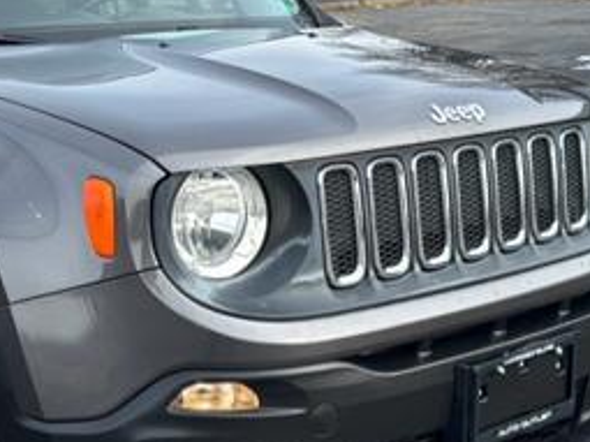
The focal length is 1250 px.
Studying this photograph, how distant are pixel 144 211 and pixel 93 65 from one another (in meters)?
0.70

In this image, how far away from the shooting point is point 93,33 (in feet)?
10.9

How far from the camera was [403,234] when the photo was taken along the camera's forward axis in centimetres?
259

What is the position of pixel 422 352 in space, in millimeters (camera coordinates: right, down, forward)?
(250, 262, 2550)

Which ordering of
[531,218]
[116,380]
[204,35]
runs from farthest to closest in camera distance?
[204,35] > [531,218] > [116,380]

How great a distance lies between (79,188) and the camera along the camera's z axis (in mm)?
2340

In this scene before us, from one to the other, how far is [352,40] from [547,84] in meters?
0.61

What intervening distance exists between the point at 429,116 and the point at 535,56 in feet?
42.9

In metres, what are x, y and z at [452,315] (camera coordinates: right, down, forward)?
(0.31, 0.19, 2.56)

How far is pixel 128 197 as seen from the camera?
2300 mm

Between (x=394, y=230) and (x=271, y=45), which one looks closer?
(x=394, y=230)

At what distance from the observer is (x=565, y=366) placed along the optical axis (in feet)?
9.31

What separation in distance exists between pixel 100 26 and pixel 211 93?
877 mm

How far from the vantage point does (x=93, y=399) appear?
235 cm

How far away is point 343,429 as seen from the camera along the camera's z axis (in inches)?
94.6

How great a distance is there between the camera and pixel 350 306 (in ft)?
8.01

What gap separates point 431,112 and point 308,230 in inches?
17.4

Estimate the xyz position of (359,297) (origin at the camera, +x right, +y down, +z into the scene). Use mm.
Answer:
(124, 148, 2472)

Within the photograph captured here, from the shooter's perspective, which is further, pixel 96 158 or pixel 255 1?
pixel 255 1

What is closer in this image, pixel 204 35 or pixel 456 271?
pixel 456 271

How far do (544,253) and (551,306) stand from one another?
121 millimetres

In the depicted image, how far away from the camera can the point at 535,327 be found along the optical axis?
9.17 ft

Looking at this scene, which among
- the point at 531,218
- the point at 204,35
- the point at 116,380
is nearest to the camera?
the point at 116,380
